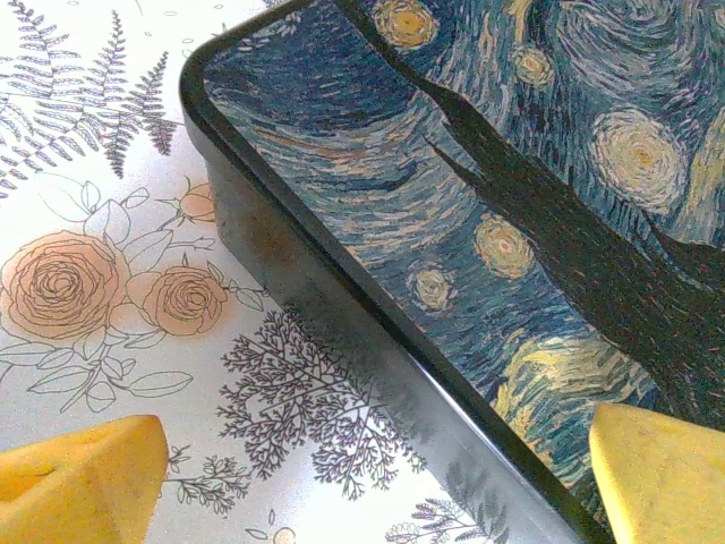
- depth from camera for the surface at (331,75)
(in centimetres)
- Roughly 10.5 cm.
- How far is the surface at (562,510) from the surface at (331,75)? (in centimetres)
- Roughly 10.9 cm.
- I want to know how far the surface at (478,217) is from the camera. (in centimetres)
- Roughly 10.4 cm.
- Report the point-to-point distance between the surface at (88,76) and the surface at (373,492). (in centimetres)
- Roughly 19.7 cm.
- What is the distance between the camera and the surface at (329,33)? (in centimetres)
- Roughly 10.8 cm.
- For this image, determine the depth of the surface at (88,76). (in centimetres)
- Roughly 17.7 cm.
